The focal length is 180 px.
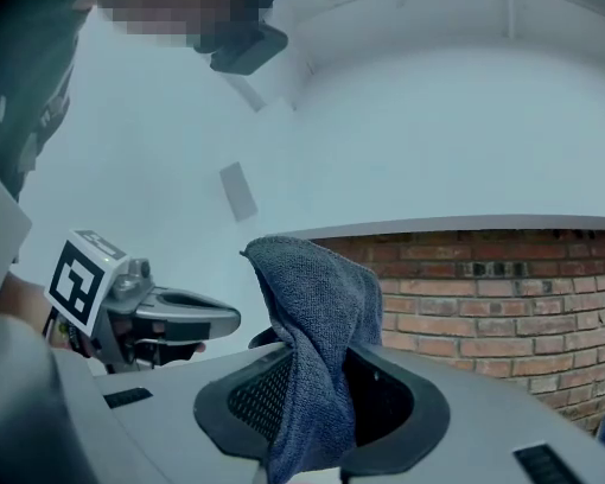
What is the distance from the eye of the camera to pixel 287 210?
0.69 meters

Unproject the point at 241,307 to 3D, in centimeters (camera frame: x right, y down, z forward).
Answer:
(-24.3, 25.4, 65.9)

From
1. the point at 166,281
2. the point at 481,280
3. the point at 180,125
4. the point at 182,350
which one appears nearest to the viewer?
the point at 182,350

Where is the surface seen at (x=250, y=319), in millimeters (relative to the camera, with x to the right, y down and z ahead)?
(-210, 307, 665)

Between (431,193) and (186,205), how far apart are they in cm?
81.3

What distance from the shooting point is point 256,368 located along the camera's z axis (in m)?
0.07

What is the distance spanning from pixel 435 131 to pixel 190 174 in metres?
0.91

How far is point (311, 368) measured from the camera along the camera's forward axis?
8.5 cm

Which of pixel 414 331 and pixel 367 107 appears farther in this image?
pixel 367 107

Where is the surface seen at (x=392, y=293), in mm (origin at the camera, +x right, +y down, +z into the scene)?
(291, 166, 522)

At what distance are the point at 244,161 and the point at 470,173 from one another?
784 mm

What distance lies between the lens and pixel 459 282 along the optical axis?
1.351 ft

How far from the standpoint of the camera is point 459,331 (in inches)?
14.23

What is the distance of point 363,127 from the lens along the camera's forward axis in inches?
25.57

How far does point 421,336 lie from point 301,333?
0.53 metres

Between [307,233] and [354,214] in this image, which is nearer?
[354,214]

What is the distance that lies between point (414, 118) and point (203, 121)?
893 mm

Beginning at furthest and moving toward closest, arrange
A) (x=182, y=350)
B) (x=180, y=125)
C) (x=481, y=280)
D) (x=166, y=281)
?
(x=180, y=125) > (x=166, y=281) > (x=481, y=280) > (x=182, y=350)

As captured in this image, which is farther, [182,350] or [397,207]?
[397,207]

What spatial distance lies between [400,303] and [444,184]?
38.0 centimetres

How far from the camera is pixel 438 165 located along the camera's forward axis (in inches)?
16.72

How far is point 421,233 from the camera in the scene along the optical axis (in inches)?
21.06

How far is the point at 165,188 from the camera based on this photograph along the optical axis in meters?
0.57
